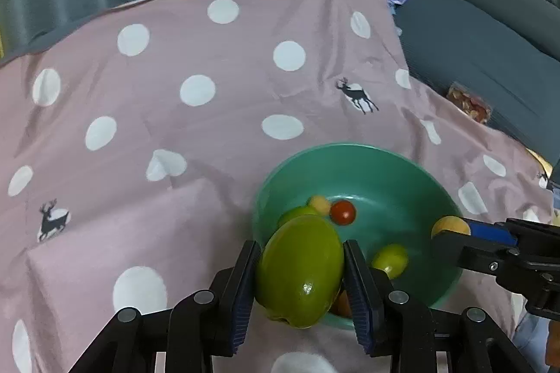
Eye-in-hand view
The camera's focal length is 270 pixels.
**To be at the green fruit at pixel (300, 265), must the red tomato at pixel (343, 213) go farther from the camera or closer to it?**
closer

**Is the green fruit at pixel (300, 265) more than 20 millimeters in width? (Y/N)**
Y

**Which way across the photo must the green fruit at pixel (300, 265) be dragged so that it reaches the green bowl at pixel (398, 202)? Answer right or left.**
right

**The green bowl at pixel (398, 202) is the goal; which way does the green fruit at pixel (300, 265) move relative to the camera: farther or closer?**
farther

